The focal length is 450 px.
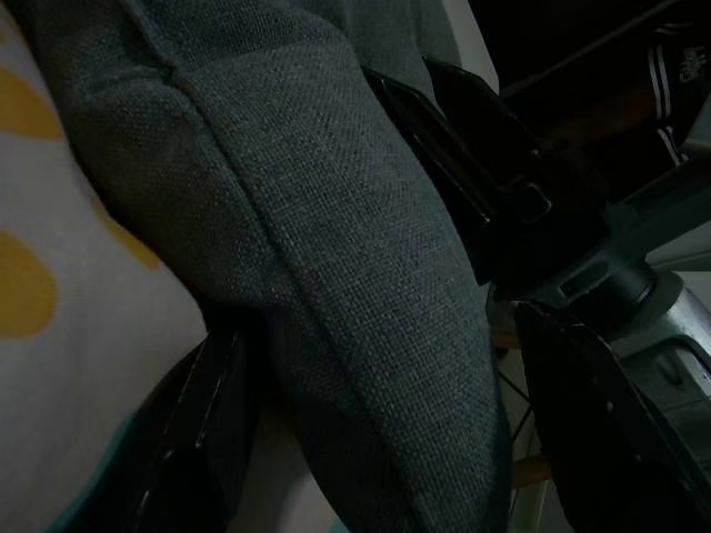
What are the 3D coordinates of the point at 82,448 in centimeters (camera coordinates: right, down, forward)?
(-3.9, 2.6, 6.3)

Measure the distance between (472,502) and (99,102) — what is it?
3.98 inches

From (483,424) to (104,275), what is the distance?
7.1 centimetres

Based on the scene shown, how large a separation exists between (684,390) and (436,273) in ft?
0.48

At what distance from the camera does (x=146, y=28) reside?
8.4 cm

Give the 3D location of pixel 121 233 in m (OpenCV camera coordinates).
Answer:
(-0.041, -0.006, 0.078)

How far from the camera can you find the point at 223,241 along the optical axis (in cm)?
8.2

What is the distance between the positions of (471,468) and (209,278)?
0.06m

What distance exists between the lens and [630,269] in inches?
6.49

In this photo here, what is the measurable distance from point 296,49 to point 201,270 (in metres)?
0.05

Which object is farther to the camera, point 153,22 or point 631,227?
point 631,227

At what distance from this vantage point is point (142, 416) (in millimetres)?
71

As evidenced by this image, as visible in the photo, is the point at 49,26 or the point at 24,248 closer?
the point at 24,248

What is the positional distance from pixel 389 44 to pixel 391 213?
0.09m

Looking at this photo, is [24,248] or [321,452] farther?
[321,452]

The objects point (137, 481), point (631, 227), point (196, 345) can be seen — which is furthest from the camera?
point (631, 227)

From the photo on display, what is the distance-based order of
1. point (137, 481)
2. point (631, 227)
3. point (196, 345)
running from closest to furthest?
point (137, 481) → point (196, 345) → point (631, 227)

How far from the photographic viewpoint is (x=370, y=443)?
79mm

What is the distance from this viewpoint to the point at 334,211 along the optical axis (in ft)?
0.27

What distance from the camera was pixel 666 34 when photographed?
87.6 centimetres

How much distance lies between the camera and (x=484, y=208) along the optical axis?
146 mm

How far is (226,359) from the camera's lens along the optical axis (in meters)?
0.08

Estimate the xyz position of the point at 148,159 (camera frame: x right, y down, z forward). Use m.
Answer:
(-0.039, -0.020, 0.085)
